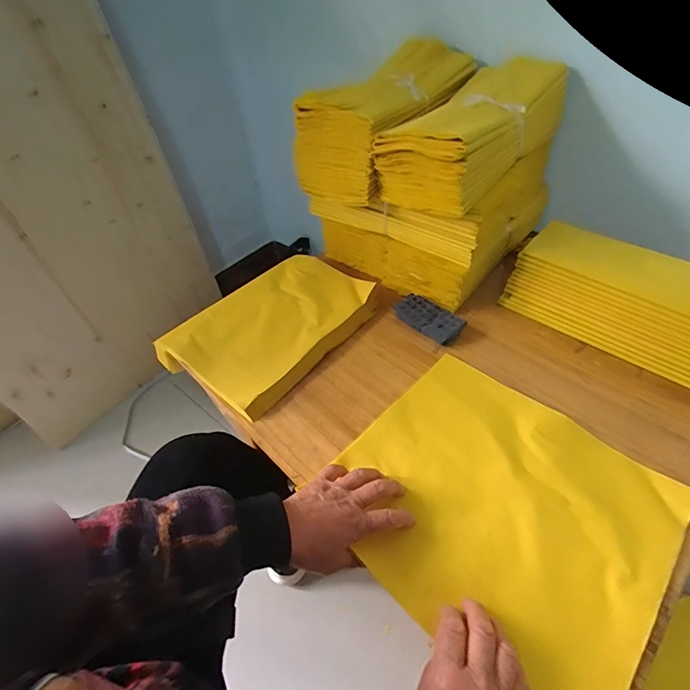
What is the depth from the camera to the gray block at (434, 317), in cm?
62.1
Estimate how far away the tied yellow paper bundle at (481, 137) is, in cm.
60.0
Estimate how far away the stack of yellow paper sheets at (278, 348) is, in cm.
64.7
